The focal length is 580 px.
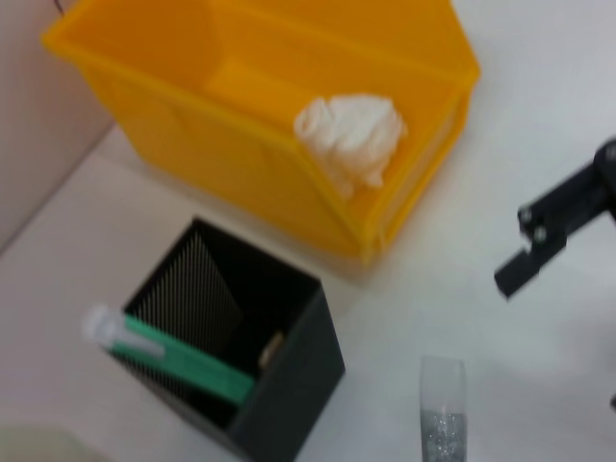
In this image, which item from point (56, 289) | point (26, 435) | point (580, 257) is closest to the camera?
point (26, 435)

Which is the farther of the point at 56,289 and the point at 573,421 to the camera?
the point at 56,289

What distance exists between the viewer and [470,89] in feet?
1.172

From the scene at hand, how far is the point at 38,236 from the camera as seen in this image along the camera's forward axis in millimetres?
425

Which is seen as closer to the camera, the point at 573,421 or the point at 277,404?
the point at 277,404

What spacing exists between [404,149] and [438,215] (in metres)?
0.051

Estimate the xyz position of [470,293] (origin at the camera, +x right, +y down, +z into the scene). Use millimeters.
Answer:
(101, 36, 353)

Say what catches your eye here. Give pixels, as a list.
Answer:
- small tan eraser [271, 349]

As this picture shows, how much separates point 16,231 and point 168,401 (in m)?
0.218

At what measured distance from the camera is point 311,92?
0.445 metres

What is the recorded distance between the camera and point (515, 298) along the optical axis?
347 mm

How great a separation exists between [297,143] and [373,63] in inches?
5.54

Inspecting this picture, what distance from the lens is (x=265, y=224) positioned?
1.312 ft

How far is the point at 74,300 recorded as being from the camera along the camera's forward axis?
15.45 inches

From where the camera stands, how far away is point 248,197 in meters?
0.375

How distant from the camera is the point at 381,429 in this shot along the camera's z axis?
1.052 ft

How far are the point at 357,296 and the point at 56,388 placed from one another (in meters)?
0.193

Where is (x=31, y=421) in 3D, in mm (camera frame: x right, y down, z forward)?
(-161, 113, 353)
